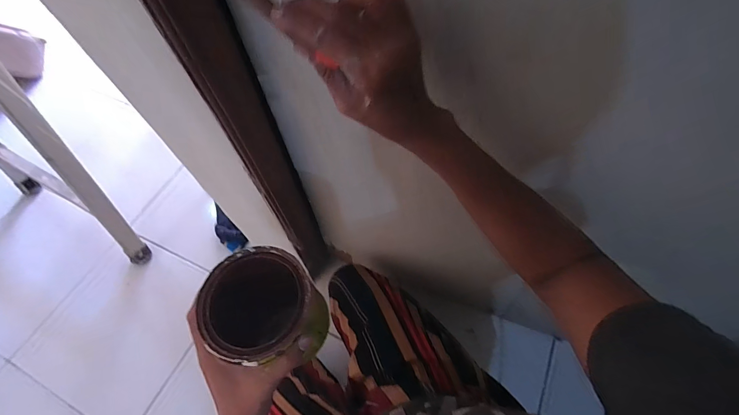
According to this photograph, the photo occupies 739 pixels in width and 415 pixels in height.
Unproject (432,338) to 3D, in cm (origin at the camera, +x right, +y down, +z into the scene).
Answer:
(10.8, 22.4, 58.6)

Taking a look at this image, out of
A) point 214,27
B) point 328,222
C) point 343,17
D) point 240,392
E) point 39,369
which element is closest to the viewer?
point 343,17

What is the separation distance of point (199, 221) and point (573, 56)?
995 mm

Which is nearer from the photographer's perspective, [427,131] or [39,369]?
[427,131]

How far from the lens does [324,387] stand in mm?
643

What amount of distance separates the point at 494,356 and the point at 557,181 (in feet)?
1.908

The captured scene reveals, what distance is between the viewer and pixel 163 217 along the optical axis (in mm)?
1012

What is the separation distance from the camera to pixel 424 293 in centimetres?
89.4

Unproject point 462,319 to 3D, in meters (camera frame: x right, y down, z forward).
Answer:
(0.233, 0.281, 0.859)

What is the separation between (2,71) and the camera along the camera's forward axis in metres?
0.580

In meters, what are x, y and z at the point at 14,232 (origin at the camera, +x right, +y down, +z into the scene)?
(-1.078, 0.077, 1.040)

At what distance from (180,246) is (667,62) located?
1.064 metres

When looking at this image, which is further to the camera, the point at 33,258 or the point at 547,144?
the point at 33,258

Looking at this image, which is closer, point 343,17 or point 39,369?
point 343,17

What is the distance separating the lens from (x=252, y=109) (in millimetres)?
440

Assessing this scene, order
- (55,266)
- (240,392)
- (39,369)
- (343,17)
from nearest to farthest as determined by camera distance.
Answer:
(343,17) → (240,392) → (39,369) → (55,266)

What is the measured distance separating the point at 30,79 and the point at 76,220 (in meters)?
0.731

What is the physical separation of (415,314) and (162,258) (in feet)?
2.437

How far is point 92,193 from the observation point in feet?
2.552

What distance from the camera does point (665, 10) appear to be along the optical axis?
9.99 inches

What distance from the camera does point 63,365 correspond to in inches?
33.40

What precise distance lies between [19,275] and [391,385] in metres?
1.163

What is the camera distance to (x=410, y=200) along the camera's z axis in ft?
1.783
